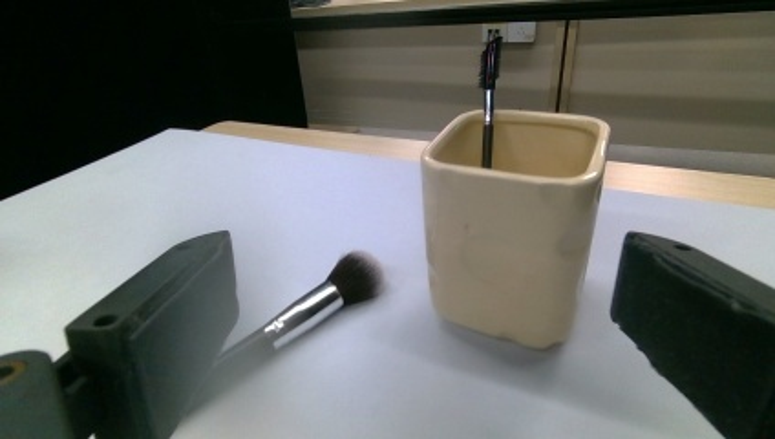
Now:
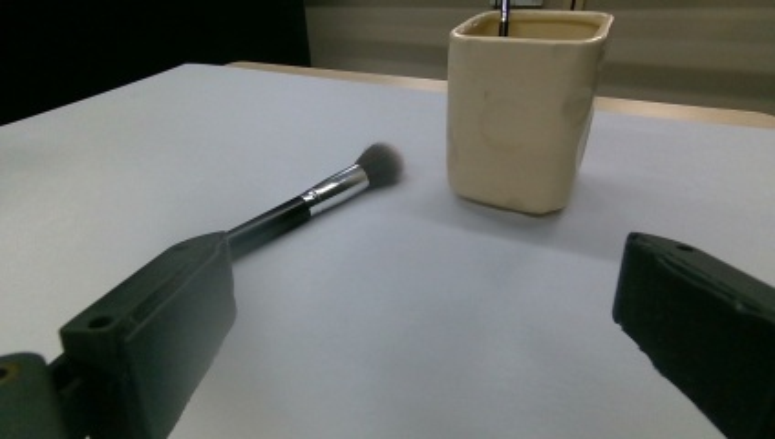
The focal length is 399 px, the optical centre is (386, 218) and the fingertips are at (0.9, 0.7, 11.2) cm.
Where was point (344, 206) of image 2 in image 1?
[314, 333]
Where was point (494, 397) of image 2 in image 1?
out of view
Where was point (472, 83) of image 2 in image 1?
[450, 214]
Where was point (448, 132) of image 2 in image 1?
[428, 255]
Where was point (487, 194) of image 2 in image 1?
[476, 324]
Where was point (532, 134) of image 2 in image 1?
[523, 272]
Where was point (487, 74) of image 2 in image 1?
[466, 207]
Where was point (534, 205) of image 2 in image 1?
[530, 342]
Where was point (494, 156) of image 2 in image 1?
[481, 288]
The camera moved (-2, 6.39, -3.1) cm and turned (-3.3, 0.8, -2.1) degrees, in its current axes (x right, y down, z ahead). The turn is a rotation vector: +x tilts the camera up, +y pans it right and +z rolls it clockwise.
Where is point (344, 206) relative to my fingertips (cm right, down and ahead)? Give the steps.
Match in image 1: (314, 333)
Lens distortion: small
Corrected for the turn = (314, 333) rotated by (3.3, -0.8, 2.1) degrees = (306, 306)
Parallax in y = 306 - 206 = 100 px
Pixels from centre = 306 - 218 = 88 px
Depth = (focal length · move down - pixels from centre · move ahead) / parallax = (399 · 6.39 - 88 · (-3.1)) / 100 = (2549.61 - (-272.8)) / 100 = 2822.41 / 100 = 28.2 cm
Right of the camera = (x - centre x) · depth / focal length = (344 - 386) · 28.2 / 399 = -3.0 cm
Down from the camera = (y - centre y) · depth / focal length = (206 - 218) · 28.2 / 399 = -0.8 cm
From the fingertips = (right, down, depth) - fingertips = (-3.0, -0.8, 28.2) - (0.9, 0.7, 11.2) = (-3.9, -1.5, 17.0) cm
Would closing now pinch that exact spot? no
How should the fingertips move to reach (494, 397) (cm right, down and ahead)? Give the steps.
Match in image 1: out of view, so can't triangulate
Estimated depth ≈ 16.2 cm
Right of the camera = (x - centre x) · depth / focal length = (494 - 386) · 16.2 / 399 = 4.4 cm
Down from the camera = (y - centre y) · depth / focal length = (397 - 218) · 16.2 / 399 = 7.3 cm
From the fingertips = (right, down, depth) - fingertips = (4.4, 7.3, 16.2) - (0.9, 0.7, 11.2) = (3.5, 6.6, 5.0) cm
Would closing now pinch that exact spot? no
